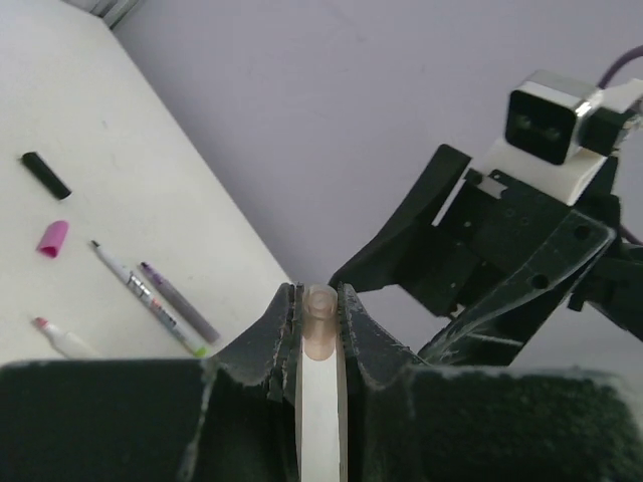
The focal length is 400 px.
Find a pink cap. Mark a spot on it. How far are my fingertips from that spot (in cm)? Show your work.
Where the fingertips would meet: at (322, 292), depth ~ 14.9 cm
Pink cap: at (50, 245), depth ~ 28.1 cm
Forward = object depth - fingertip depth = 28.1 - 14.9 = 13.2 cm
Right of the fingertips ~ -19.6 cm
Down from the fingertips ~ -1.8 cm
Total distance = sqrt(forward**2 + right**2 + down**2) = sqrt(13.2**2 + (-19.6)**2 + (-1.8)**2) = 23.7 cm
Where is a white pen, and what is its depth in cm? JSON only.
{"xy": [195, 346], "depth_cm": 35.2}
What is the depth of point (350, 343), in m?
0.090
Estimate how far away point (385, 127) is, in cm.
56.8
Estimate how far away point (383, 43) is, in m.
0.545
